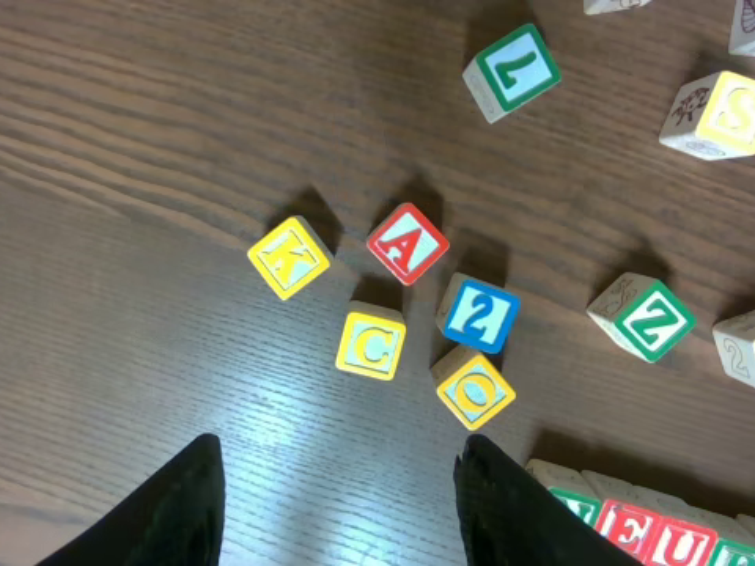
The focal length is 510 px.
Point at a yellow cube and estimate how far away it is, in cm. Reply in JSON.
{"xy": [288, 257], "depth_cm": 24.6}
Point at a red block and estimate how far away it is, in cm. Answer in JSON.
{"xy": [406, 242], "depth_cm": 24.3}
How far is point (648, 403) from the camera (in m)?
0.279
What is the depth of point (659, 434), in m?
0.282
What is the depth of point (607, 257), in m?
0.269
